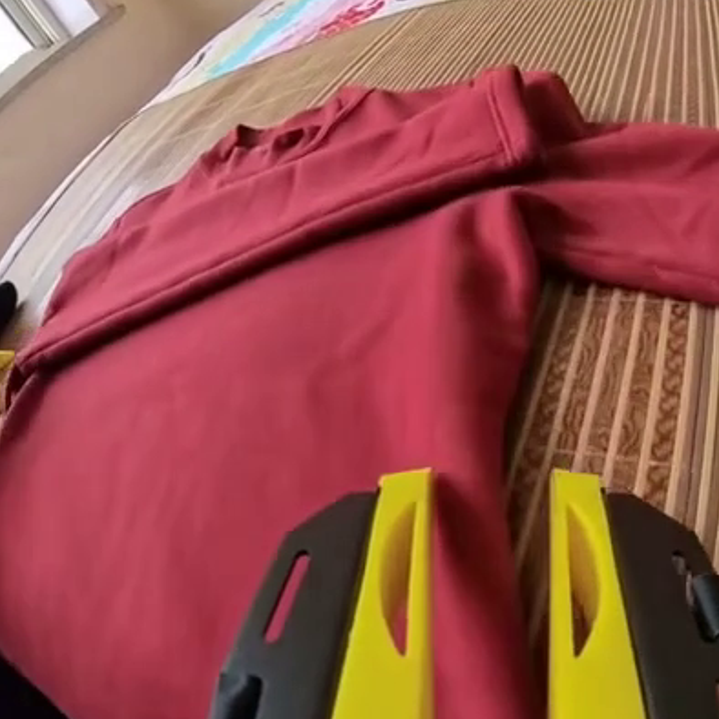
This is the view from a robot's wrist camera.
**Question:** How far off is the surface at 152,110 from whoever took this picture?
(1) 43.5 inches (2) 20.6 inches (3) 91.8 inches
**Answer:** (1) 43.5 inches

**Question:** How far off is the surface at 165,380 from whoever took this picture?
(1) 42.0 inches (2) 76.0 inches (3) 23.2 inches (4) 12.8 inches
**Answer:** (4) 12.8 inches

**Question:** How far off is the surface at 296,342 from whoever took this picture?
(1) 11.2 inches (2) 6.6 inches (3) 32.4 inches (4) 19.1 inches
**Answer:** (1) 11.2 inches

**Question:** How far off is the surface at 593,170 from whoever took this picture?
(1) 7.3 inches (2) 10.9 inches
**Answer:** (2) 10.9 inches

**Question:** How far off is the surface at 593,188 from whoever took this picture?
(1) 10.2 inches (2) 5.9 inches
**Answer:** (1) 10.2 inches

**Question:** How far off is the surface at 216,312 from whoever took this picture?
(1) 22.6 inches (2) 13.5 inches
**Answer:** (2) 13.5 inches

